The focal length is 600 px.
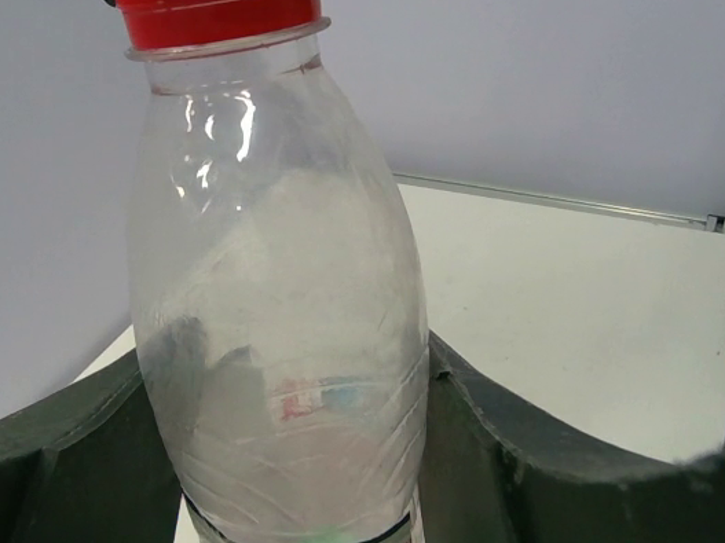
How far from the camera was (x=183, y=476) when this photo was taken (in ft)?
0.347

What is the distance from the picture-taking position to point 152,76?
0.086 m

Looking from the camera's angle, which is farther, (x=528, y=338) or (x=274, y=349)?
(x=528, y=338)

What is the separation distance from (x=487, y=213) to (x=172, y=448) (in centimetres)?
79.9

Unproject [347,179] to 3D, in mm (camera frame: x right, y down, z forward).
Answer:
(-2, -14, 91)

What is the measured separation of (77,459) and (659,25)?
2.632ft

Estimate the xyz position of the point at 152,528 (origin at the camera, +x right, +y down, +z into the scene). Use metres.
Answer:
(-0.038, 0.046, 0.105)

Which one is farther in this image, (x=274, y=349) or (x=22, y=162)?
(x=22, y=162)

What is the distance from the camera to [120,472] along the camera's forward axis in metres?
0.088

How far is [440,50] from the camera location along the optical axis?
2.834ft

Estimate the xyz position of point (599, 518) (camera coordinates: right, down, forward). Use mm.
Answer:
(19, 20, 49)

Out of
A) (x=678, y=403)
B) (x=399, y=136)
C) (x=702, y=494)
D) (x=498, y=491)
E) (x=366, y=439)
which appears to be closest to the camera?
(x=702, y=494)

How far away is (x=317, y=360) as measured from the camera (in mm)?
93

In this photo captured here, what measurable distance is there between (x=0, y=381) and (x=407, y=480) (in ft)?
2.359

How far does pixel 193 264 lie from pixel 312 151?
25 millimetres

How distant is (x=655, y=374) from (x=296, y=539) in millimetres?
607

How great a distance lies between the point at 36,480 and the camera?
6.2 centimetres

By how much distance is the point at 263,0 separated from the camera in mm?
79

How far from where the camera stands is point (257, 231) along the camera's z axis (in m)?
0.086

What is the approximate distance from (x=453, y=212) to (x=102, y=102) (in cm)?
49.7

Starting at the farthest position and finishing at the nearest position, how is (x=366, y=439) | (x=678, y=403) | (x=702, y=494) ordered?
1. (x=678, y=403)
2. (x=366, y=439)
3. (x=702, y=494)

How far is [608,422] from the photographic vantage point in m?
0.592

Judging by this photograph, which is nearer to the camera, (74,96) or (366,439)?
(366,439)
